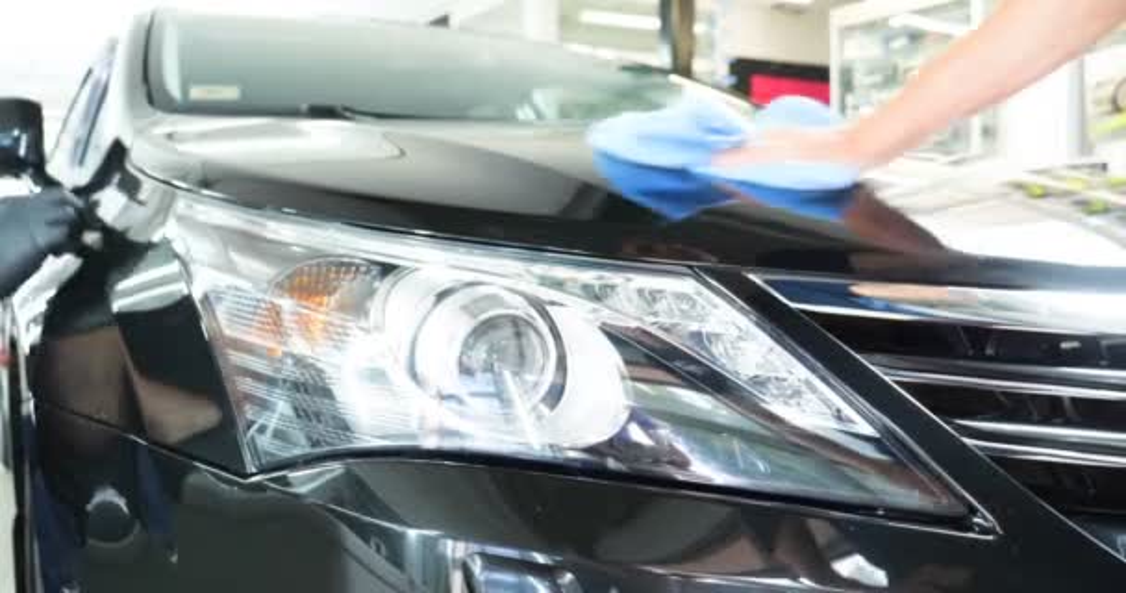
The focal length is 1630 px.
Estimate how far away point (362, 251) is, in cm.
206.4
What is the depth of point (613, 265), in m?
2.038
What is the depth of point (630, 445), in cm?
199.8
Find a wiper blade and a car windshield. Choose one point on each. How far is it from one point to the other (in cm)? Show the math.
Wiper blade: pixel (350, 112), depth: about 303.1 cm
Car windshield: pixel (387, 75), depth: about 327.5 cm
Offset across the image: about 11.0 cm
Depth offset = 327.5 - 303.1 = 24.4 cm
Distance = sqrt(offset across the image^2 + depth offset^2) = sqrt(11.0^2 + 24.4^2) = 26.8 cm
